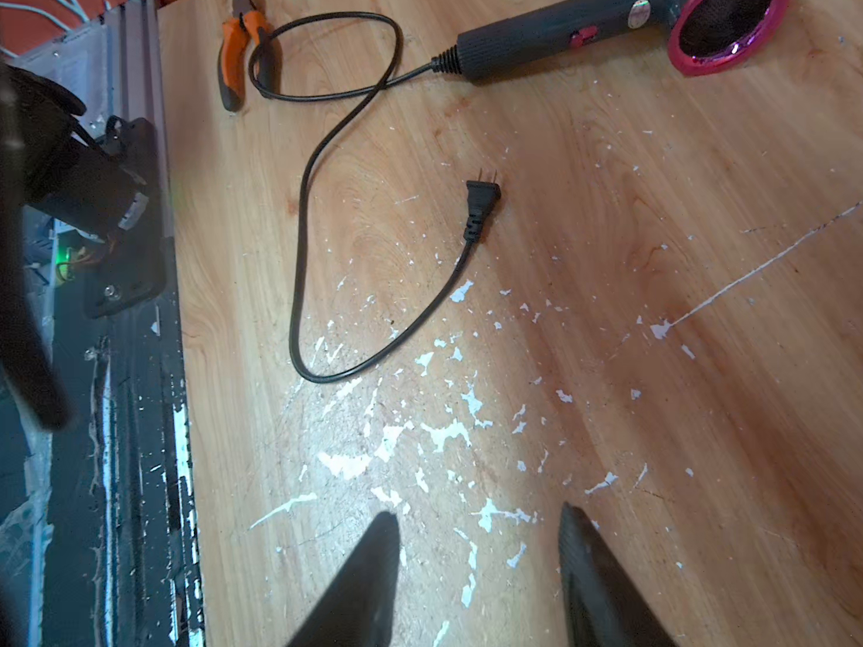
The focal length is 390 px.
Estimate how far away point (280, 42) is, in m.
0.422
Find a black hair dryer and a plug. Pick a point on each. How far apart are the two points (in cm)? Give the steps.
Black hair dryer: pixel (720, 6), depth ≈ 28.9 cm
Plug: pixel (482, 189), depth ≈ 30.5 cm
Offset in the image plane ≈ 21.4 cm
Depth offset = 30.5 − 28.9 = 1.6 cm
Total distance = √(offset in the image plane² + depth offset²) = √(21.4² + 1.6²) = 21.5 cm
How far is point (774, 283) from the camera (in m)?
0.260
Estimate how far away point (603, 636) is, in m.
0.066
